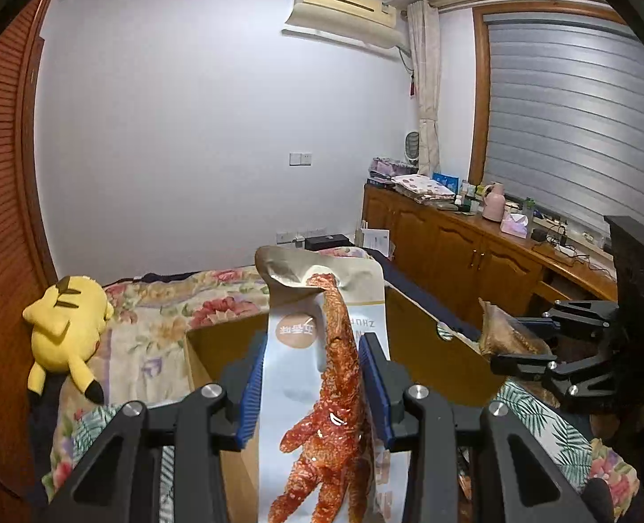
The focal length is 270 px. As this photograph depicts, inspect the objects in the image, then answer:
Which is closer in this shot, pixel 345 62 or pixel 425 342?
pixel 425 342

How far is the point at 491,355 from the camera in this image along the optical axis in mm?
161

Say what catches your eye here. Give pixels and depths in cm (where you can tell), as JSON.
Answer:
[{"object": "open cardboard box", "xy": [213, 351], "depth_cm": 30.5}, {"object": "wooden sideboard", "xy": [475, 249], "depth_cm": 138.7}, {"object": "yellow plush toy", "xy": [65, 328]}]

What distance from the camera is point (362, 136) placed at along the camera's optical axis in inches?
81.05

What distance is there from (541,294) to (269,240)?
6.095 ft

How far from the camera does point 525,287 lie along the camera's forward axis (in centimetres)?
111.1

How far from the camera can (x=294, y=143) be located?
6.047 feet

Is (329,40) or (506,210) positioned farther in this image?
(329,40)

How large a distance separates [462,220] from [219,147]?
1.59m

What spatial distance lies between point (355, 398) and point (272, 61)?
6.647 ft

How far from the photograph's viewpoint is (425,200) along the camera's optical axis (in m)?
1.66

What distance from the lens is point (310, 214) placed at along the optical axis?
2.15m

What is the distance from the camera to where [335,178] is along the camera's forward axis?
211.8 cm

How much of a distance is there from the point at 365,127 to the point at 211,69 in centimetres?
127.8

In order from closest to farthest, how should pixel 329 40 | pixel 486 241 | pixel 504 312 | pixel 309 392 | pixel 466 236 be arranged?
pixel 309 392 → pixel 504 312 → pixel 486 241 → pixel 466 236 → pixel 329 40

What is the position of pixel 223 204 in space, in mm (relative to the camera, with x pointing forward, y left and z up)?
(1789, 683, 402)

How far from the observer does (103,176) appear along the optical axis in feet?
4.19

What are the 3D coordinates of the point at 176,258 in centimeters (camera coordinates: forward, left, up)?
(176.8, 104.4, 2.4)
